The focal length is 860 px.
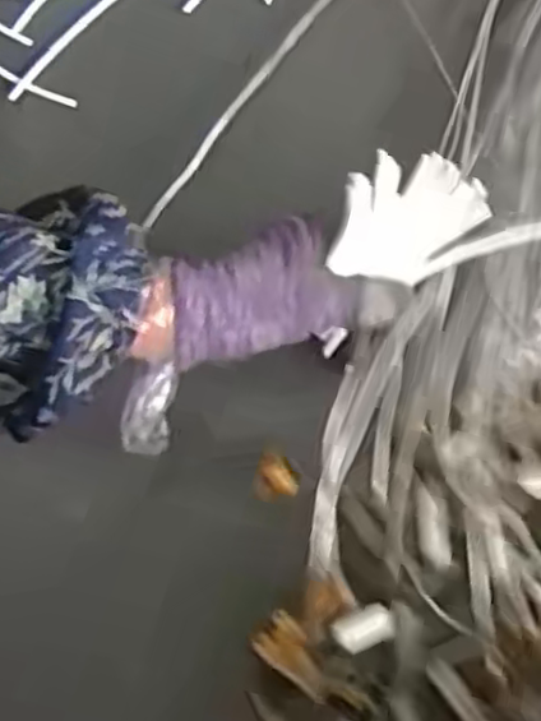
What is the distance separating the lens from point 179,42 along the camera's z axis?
22.43 inches

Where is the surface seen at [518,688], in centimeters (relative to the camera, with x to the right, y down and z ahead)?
(11.2, 14.4, 39.4)

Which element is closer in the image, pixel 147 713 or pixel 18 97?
pixel 147 713

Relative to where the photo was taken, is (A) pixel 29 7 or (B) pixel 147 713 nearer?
(B) pixel 147 713

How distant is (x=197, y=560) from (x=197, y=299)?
0.17 metres

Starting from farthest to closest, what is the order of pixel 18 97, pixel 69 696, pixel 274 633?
pixel 18 97 → pixel 69 696 → pixel 274 633

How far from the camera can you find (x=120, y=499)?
526 millimetres

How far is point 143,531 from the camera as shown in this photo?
0.53 m

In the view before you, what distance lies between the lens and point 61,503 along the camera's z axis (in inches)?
20.82

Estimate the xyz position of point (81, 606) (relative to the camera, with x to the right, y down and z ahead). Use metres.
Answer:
(-0.098, 0.129, 0.516)

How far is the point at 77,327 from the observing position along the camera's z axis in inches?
15.74

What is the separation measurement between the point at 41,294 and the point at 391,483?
0.635 feet

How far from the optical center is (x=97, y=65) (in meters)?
0.57

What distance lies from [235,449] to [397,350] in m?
0.13

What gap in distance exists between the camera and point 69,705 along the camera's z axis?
0.50m

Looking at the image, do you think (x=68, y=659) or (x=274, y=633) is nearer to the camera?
(x=274, y=633)

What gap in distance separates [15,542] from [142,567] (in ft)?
0.23

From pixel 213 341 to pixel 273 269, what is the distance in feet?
0.15

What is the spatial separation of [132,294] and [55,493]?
0.532ft

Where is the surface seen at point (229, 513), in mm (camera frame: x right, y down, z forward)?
(-20, 84, 519)

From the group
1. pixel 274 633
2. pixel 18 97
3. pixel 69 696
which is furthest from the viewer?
pixel 18 97

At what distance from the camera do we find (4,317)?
0.41m

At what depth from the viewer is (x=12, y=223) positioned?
418mm
